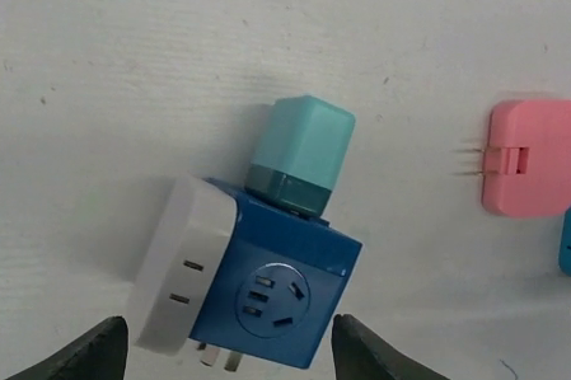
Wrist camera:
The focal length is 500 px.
[request] Which direction, left or right from the camera's perspective, does the white adapter at (177, 264) travel if someone pushes it directly toward the teal plug at (304, 150)?
[reply] right
[request] To centre the white adapter at (177, 264) in the next shot, should the wrist yaw left or right?
[reply] left
[request] If the picture loses rows of pixels from its bottom, does the blue cube socket at (282, 281) outlast the teal plug at (304, 150)?
[reply] no
